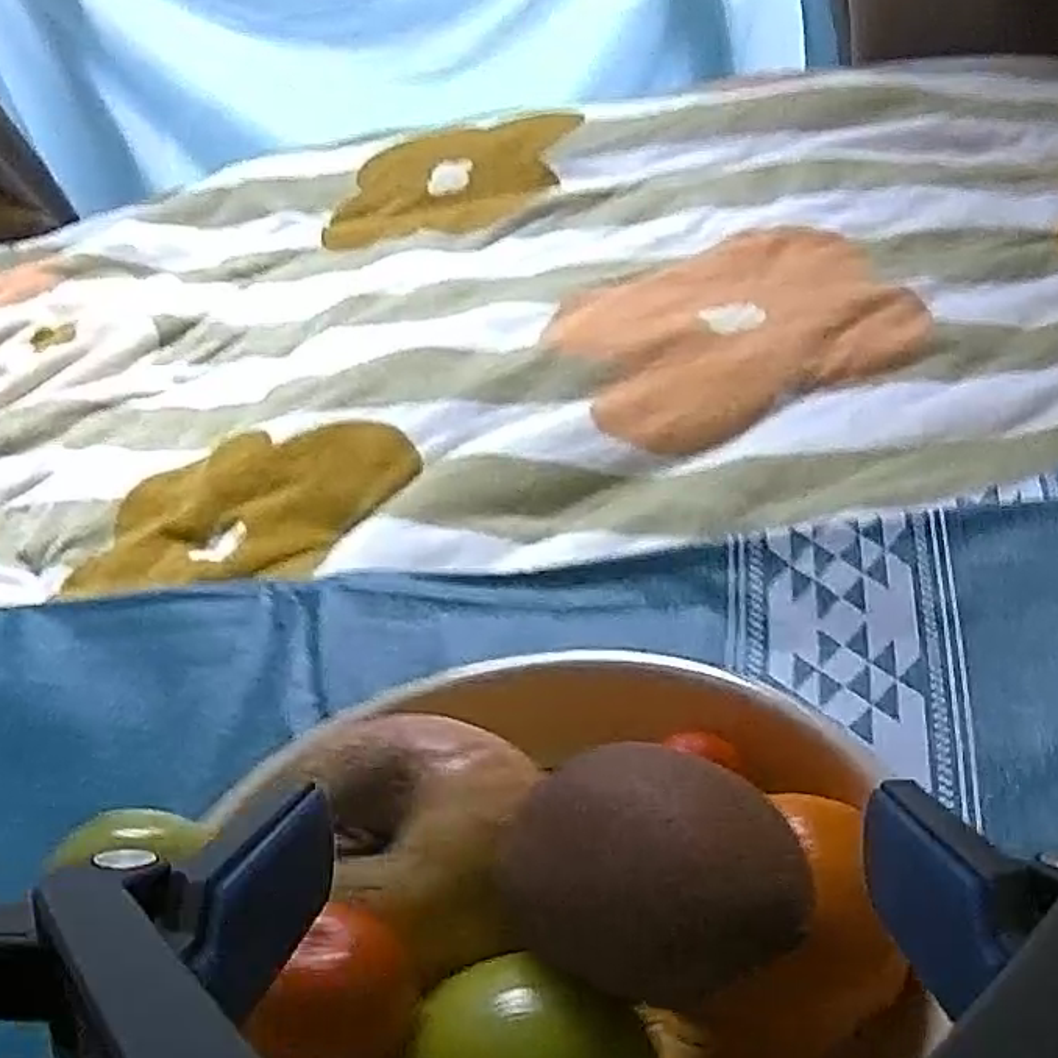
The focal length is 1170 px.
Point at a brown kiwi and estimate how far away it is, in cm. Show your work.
Pixel: (646, 873)
Edge pixels: (599, 987), (717, 767)
Size in pixels = √((717 - 599)² + (987 - 767)²) = 250 px
Real size ≈ 4.8 cm
Depth = focal length · real size / size in pixels = 1170 · 4.8 / 250 = 22.5 cm
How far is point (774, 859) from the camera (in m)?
0.206
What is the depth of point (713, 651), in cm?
36.0
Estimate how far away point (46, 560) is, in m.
0.870
